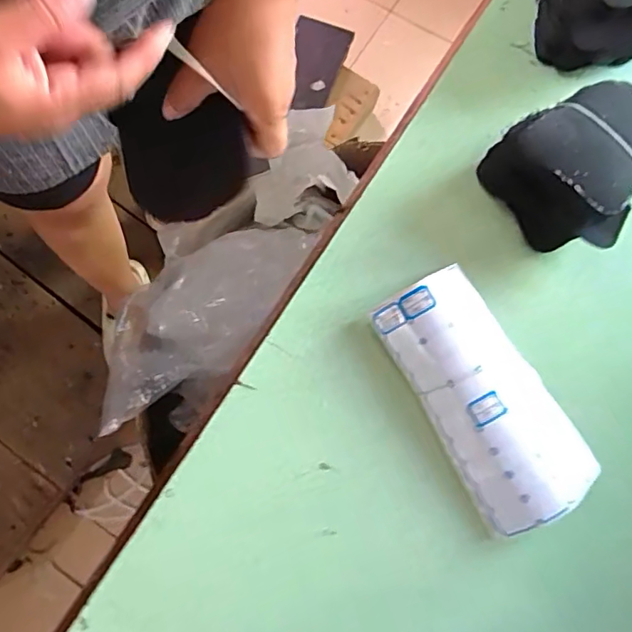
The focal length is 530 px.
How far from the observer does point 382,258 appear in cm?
50.0

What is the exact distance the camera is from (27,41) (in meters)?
0.230

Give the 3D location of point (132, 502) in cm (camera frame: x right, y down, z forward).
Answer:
(-38.2, 37.4, 110.4)

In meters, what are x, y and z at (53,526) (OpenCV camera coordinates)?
(-0.535, 0.420, 1.078)

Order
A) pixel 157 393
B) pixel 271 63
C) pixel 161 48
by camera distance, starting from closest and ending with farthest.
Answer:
pixel 161 48 < pixel 271 63 < pixel 157 393

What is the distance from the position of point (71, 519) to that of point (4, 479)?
0.178 metres

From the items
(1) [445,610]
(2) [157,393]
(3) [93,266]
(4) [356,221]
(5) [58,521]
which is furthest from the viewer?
(5) [58,521]

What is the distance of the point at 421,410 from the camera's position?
18.70 inches

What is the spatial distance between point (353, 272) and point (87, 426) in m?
0.757

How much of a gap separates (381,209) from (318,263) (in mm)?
84

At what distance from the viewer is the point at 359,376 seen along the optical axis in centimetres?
47.6

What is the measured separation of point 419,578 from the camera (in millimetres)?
449

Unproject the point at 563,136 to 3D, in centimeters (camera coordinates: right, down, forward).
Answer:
(20.9, -15.7, 46.2)

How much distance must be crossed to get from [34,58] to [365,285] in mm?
327

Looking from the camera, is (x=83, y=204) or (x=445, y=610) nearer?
(x=445, y=610)

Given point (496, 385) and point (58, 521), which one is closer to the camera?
point (496, 385)

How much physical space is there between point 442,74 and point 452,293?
0.827 ft

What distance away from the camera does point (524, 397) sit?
0.469m

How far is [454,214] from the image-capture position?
524 mm

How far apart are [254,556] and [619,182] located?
429mm

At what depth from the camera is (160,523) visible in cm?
43.1

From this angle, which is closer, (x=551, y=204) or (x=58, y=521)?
(x=551, y=204)

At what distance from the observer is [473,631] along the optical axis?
44.6cm
